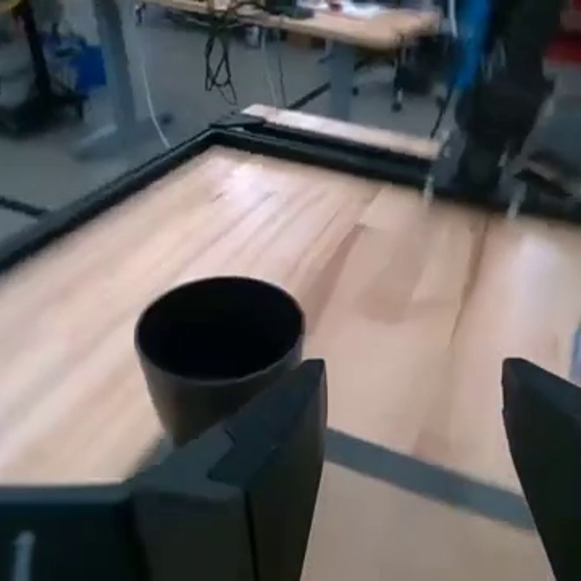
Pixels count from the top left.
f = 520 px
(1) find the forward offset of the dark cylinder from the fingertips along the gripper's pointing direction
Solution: 16.0 centimeters forward.
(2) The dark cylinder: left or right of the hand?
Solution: Left, judging by the image.
